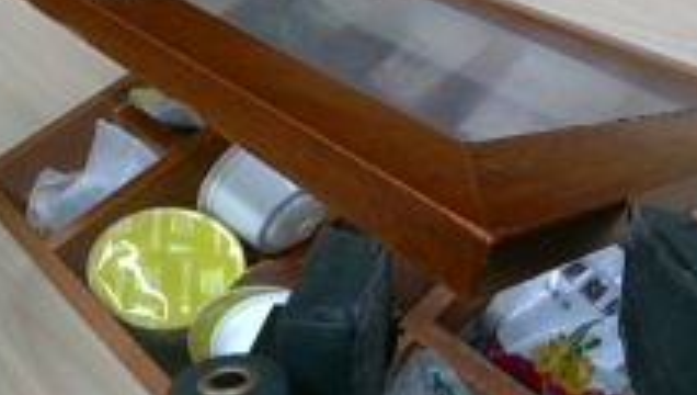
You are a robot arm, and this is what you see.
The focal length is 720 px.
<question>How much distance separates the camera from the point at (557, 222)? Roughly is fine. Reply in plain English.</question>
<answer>About 86 mm.</answer>
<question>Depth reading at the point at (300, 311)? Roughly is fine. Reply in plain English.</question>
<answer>Looks like 74 mm.</answer>
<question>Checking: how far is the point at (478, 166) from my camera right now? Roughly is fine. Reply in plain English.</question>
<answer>Roughly 96 mm from the viewpoint.</answer>
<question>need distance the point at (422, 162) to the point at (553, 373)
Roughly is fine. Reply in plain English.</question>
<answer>Roughly 123 mm.</answer>
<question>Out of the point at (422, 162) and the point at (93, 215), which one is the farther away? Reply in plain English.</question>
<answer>It's the point at (93, 215).</answer>
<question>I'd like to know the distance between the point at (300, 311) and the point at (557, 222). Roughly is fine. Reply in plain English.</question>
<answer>34 mm</answer>
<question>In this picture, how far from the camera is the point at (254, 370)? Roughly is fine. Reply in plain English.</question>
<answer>Approximately 72 mm.</answer>
